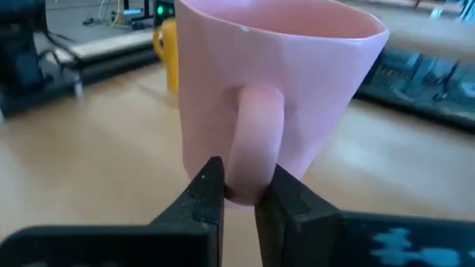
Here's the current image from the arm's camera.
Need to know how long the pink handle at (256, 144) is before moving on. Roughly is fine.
4 centimeters
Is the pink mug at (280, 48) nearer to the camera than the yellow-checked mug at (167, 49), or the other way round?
the pink mug
